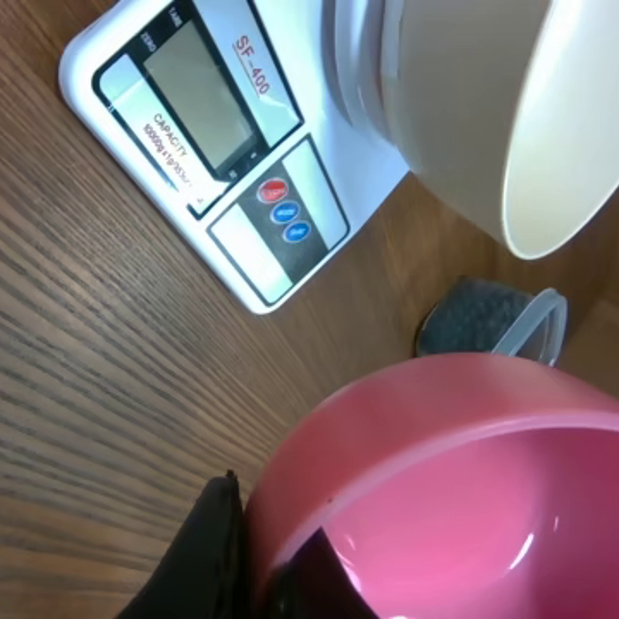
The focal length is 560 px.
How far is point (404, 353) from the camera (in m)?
0.454
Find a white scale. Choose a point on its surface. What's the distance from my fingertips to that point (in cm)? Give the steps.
Where the fingertips would meet: at (251, 508), depth: about 9.5 cm
White scale: at (196, 88), depth: about 17.7 cm
Ahead = object depth - fingertip depth = 17.7 - 9.5 = 8.2 cm
Right of the fingertips: about -1.8 cm
Down from the fingertips: about -10.4 cm
Total distance = sqrt(ahead^2 + right^2 + down^2) = sqrt(8.2^2 + (-1.8)^2 + (-10.4)^2) = 13.4 cm
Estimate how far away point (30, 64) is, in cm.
15.9
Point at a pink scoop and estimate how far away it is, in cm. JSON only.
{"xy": [509, 501], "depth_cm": 9.9}
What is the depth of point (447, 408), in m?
0.069
